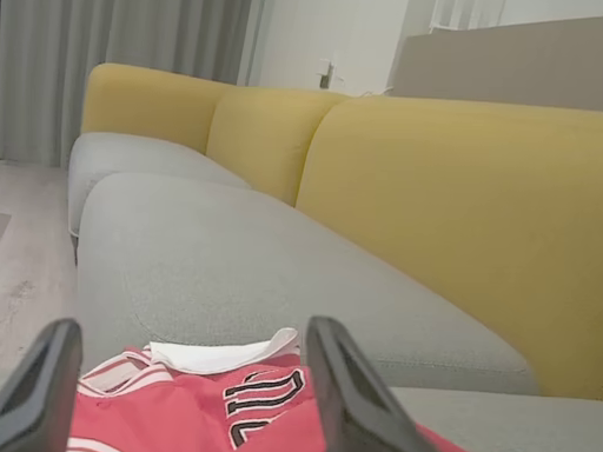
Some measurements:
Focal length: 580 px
> Which of the two, the point at (365, 319) or the yellow backrest located at (554, 230), is further from the camera?
the yellow backrest located at (554, 230)
> Tell me if the point at (348, 44) is beyond 400 centimetres from the camera.
no
> depth of the point at (17, 180)
A rough figure will do.
277 centimetres
> Check if the point at (524, 314) is closer to camera than the point at (319, 17).
yes
> Report the depth value at the point at (541, 352). A rough figure will do.
87 centimetres
